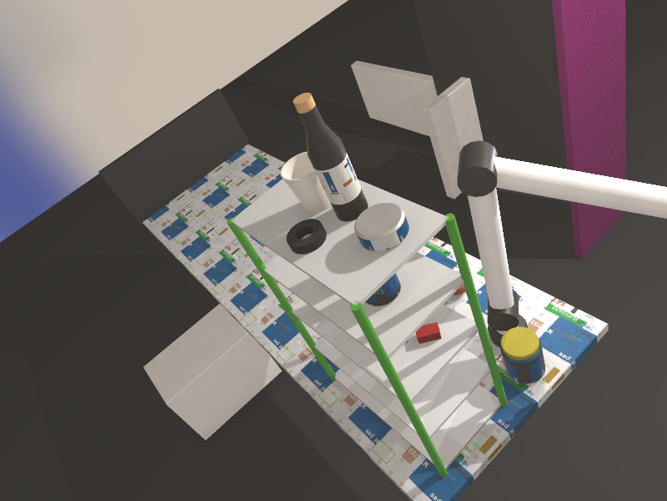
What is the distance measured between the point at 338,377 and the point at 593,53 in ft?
4.726

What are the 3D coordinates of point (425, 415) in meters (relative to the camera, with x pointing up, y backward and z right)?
(-0.341, -1.120, 0.191)

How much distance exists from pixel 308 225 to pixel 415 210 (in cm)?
18.9

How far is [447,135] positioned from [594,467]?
65.90 inches

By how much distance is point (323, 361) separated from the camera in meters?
1.399

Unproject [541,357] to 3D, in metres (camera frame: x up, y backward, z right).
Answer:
(-0.240, -1.209, 0.465)

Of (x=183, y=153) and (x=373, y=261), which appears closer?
(x=373, y=261)

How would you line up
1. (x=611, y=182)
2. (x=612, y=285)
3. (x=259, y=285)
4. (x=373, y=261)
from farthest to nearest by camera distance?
(x=612, y=285), (x=259, y=285), (x=611, y=182), (x=373, y=261)

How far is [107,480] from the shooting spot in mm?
2542

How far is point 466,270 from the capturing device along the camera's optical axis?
933 millimetres

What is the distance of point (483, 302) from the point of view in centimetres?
145.6

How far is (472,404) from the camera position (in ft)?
4.124

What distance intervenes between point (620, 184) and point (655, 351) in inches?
54.19

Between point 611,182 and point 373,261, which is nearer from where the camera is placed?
point 373,261

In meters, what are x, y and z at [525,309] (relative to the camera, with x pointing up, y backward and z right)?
(-0.152, -1.394, 0.496)

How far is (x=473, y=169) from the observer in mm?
970

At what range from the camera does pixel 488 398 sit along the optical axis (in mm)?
1252

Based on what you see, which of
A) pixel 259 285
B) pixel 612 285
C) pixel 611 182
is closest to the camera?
pixel 611 182

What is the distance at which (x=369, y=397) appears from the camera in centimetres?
136.8

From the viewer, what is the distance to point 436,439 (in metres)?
1.229

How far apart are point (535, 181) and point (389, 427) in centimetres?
67.8

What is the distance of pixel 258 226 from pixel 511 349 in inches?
24.61
